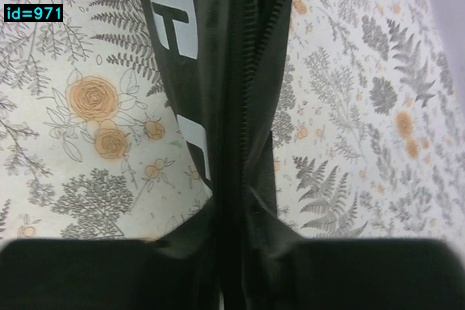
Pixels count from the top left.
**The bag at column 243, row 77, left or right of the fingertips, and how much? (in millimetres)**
right 4 mm

